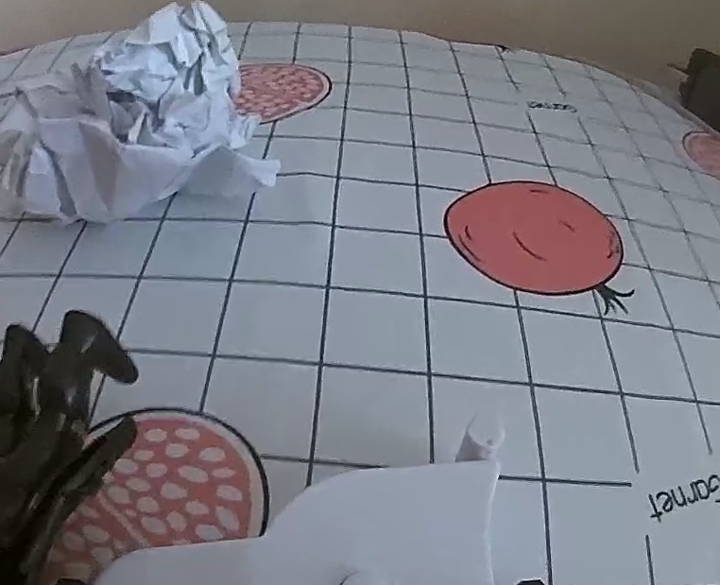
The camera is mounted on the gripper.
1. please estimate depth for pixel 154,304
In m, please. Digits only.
0.165
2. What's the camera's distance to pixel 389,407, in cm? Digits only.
14.7
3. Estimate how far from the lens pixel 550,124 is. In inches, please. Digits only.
10.6
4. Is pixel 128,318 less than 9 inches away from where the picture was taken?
Yes.
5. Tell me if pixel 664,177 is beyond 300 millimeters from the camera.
No.
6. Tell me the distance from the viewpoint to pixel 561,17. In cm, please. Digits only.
37.8
